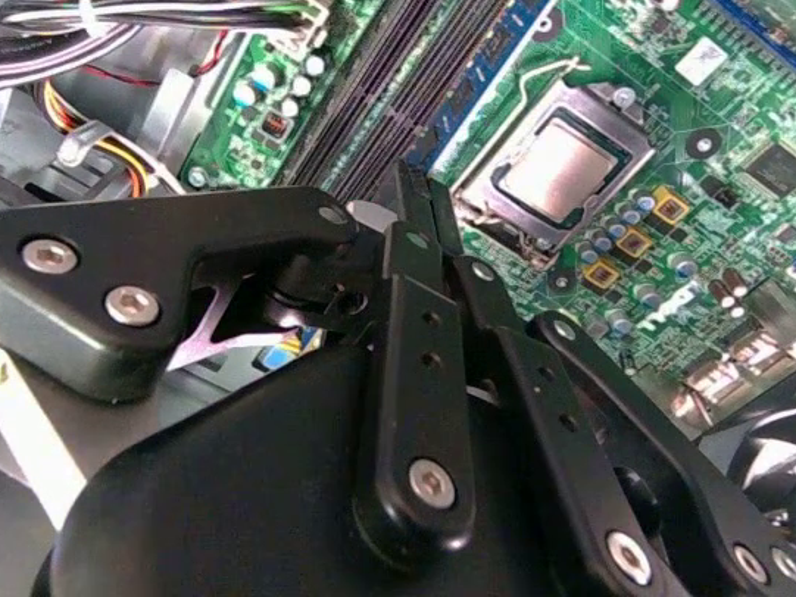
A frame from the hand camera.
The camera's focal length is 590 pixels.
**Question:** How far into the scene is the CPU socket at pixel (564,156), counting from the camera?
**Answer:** roughly 21.1 cm

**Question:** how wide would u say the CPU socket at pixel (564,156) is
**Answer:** roughly 6.7 cm

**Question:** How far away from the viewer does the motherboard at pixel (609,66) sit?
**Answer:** roughly 19.9 cm

